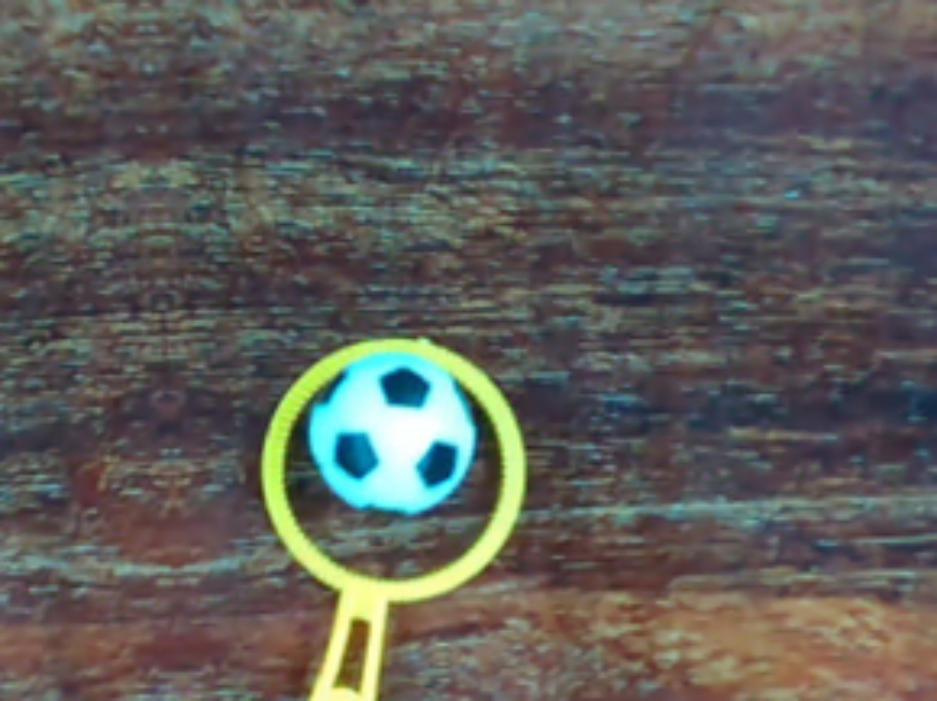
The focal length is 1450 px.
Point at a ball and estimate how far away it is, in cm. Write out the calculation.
Location: (392, 421)
Opposite edges: (337, 492), (451, 378)
Apparent span = √((451 − 337)² + (492 − 378)²) = 161 px
Real span ≈ 3.3 cm
Depth = focal length × real span / apparent span = 1450 × 3.3 / 161 = 29.7 cm
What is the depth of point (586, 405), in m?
0.330
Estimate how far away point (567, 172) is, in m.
0.330
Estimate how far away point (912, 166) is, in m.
0.332
